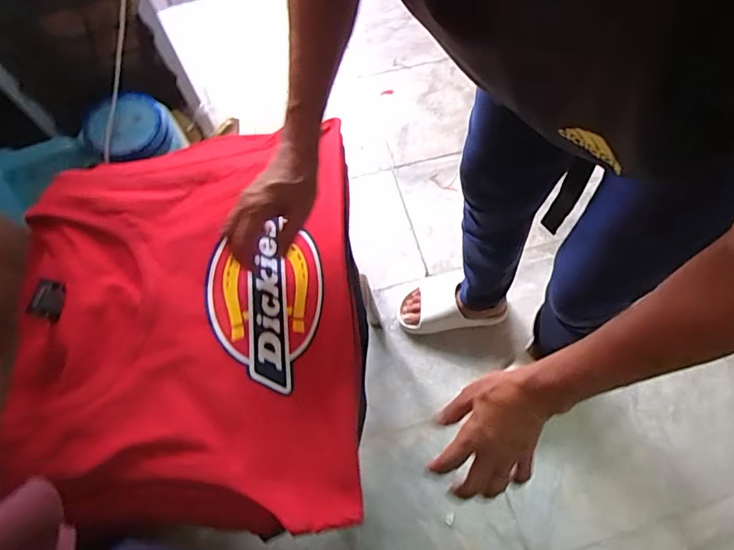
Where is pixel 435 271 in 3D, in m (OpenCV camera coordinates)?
(0.158, -0.009, 1.105)

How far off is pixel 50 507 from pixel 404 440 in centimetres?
75.6

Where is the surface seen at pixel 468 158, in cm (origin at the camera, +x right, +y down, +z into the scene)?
(13.7, -15.7, 64.1)

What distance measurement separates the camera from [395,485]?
3.108 feet

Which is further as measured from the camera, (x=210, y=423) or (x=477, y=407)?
(x=210, y=423)

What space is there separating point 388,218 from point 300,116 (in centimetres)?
70.0

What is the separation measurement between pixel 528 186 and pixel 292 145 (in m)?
0.32

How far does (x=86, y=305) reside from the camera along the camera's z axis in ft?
1.77

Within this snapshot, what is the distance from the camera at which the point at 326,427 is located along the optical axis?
0.51 meters

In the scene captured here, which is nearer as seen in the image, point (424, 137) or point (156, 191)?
point (156, 191)

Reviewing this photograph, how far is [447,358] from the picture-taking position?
40.61 inches

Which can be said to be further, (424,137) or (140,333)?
(424,137)

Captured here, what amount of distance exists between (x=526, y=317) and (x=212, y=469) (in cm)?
75.2

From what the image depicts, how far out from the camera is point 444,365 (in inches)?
40.39

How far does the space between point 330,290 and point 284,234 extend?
0.291 ft

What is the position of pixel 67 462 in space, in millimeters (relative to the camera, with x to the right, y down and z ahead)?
(-278, 174, 474)

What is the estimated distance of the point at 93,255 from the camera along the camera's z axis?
0.56 meters

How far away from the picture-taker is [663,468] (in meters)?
0.94

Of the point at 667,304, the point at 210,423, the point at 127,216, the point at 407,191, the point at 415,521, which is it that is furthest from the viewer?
the point at 407,191

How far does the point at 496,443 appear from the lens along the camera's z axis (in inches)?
17.76

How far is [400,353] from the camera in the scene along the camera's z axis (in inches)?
40.76

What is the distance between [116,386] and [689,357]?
0.52 meters

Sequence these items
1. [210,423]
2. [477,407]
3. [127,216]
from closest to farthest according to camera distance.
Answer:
1. [477,407]
2. [210,423]
3. [127,216]
